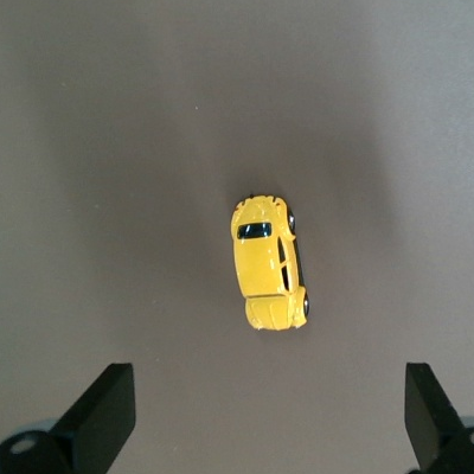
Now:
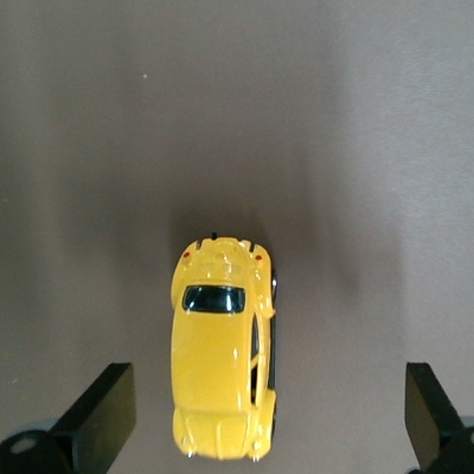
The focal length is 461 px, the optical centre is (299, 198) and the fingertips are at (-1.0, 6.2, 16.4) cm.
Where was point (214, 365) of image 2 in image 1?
[260, 268]
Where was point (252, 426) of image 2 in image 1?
[290, 305]
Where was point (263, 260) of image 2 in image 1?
[281, 205]
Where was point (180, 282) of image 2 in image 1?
[235, 224]
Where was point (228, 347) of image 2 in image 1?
[266, 258]
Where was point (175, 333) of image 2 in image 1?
[236, 253]
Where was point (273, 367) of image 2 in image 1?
[300, 272]
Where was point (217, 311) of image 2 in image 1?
[256, 236]
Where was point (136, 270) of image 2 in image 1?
[203, 217]
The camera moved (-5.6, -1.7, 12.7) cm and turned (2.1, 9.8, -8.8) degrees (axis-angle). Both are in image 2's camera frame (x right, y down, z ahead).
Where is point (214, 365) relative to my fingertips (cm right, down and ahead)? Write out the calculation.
Same point in image 1: (260, 268)
Lens distortion: small
Without the rotation = (260, 268) rotated by (-2.1, -9.8, 8.8) degrees = (166, 275)
Shift in y = 275 - 365 = -90 px
Pixels from centre = 275 - 198 = 77 px
Depth = (focal length · move down - pixels from centre · move ahead) / shift = (461 · (-1.7) - 77 · 12.7) / (-90) = (-783.7 - 977.9) / (-90) = -1761.6 / (-90) = 19.6 cm
Right of the camera = (x - centre x) · depth / focal length = (214 - 299) · 19.6 / 461 = -3.6 cm
Down from the camera = (y - centre y) · depth / focal length = (365 - 198) · 19.6 / 461 = 7.1 cm
Offset = (right, down, depth) - fingertips = (-3.6, 7.1, 19.6) - (-1.0, 6.2, 16.4) = (-2.6, 0.9, 3.2) cm
Between the fingers? no
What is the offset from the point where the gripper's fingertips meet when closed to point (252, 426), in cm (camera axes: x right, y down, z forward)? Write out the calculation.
Same point in image 1: (290, 305)
Lens distortion: small
Without the rotation = (290, 305) rotated by (-2.1, -9.8, 8.8) degrees = (192, 317)
Shift in y = 317 - 426 = -109 px
Pixels from centre = 317 - 198 = 119 px
Depth = (focal length · move down - pixels from centre · move ahead) / shift = (461 · (-1.7) - 119 · 12.7) / (-109) = (-783.7 - 1511.3) / (-109) = -2295 / (-109) = 21.1 cm
Right of the camera = (x - centre x) · depth / focal length = (252 - 299) · 21.1 / 461 = -2.2 cm
Down from the camera = (y - centre y) · depth / focal length = (426 - 198) · 21.1 / 461 = 10.4 cm
Offset = (right, down, depth) - fingertips = (-2.2, 10.4, 21.1) - (-1.0, 6.2, 16.4) = (-1.2, 4.2, 4.7) cm
Between the fingers? no
